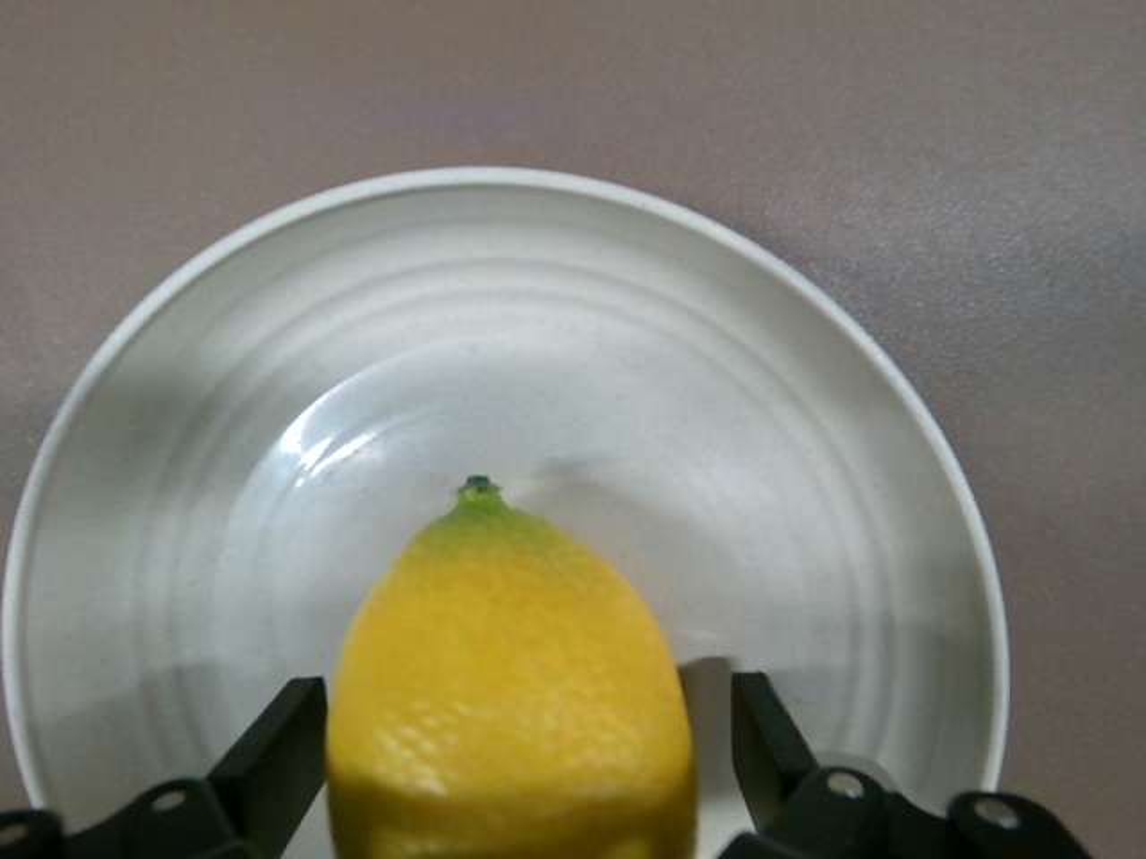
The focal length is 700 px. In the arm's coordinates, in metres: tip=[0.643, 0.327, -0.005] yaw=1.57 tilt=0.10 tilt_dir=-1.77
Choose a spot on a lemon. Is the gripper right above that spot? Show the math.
Lemon: at (507, 723)
Where the gripper would land: (532, 682)
Offset right in the image ~ 0.006 m, ignoring height (the point only appears left of the landing spot because of the viewpoint)
Offset up in the image ~ 0.023 m, ignoring height (the point only appears below the landing spot because of the viewpoint)
Image right, in the arm's axes = (cos(yaw), sin(yaw)) = (cos(1.57), sin(1.57)) = (0.001, 1.000)
Image up, in the arm's axes = (-sin(yaw), cos(yaw)) = (-1.000, 0.001)
Move = offset right * image right + offset up * image up = 0.006 * (0.001, 1.000) + 0.023 * (-1.000, 0.001) = (-0.023, 0.006) m
Goal = tip + move = (0.643, 0.327) + (-0.023, 0.006) = (0.620, 0.333) m
Distance to move = sqrt((-0.023)**2 + 0.006**2) = 0.024 m
Lined up (within 0.02 m)? 0.024 >= 0.02, so no
